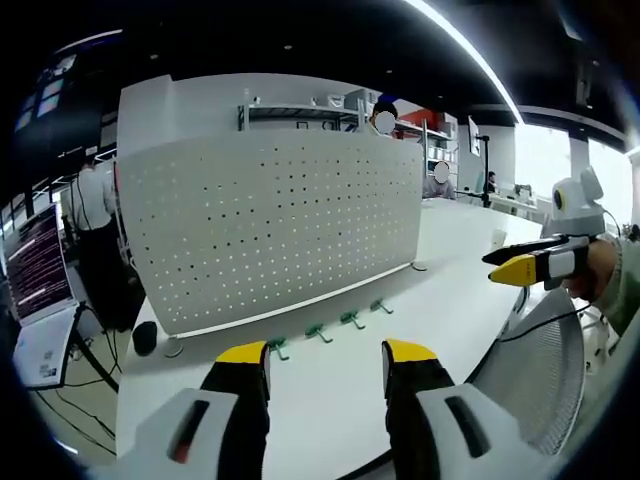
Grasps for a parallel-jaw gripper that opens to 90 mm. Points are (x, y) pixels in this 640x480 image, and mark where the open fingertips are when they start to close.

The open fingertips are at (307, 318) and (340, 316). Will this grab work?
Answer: No

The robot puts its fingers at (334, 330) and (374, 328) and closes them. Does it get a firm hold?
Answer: No

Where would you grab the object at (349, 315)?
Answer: [[336, 325], [362, 311]]

